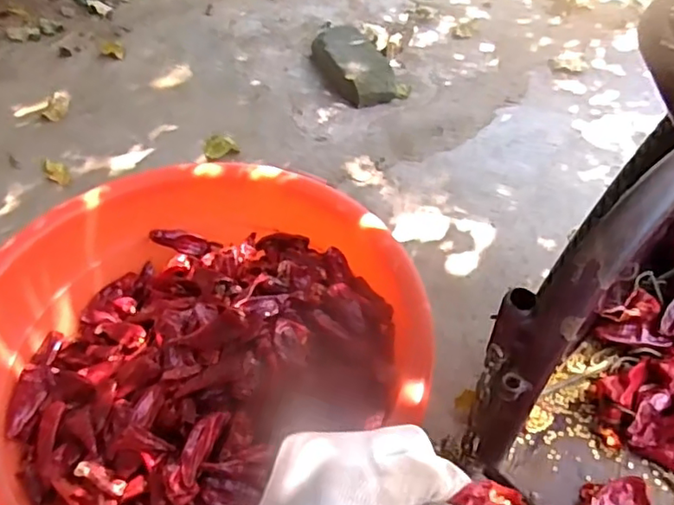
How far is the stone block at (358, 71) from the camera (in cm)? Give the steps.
Edges: (320, 32), (386, 103)
True span: about 21.6 cm
Span in pixels = sqrt((386 - 320)^2 + (103 - 32)^2) = 97 px
Focal length: about 600 px
Depth = focal length * true span / span in pixels = 600 * 21.6 / 97 = 133.6 cm
